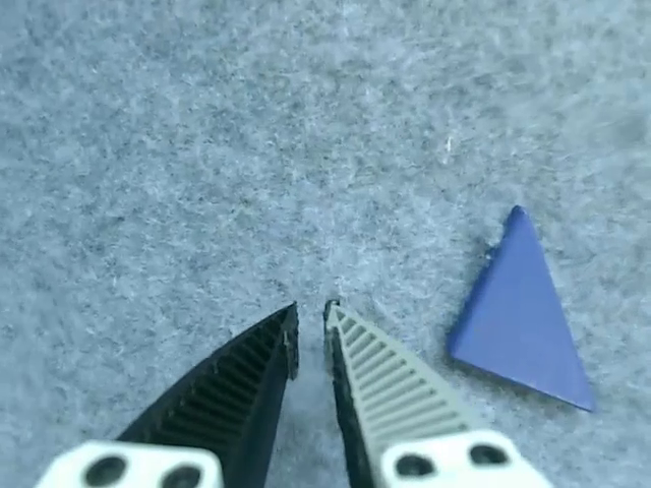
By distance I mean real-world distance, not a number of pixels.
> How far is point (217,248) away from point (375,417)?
Roughly 7.9 cm.
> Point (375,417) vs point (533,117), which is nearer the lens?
Should be point (375,417).
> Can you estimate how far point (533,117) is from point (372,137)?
About 4.4 cm, straight-line.
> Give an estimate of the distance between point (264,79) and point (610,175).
My estimate is 10.0 cm.
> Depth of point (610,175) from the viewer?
Around 12.7 cm.
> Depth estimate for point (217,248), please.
I'd estimate 14.4 cm.
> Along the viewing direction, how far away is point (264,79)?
I'd say 13.1 cm.
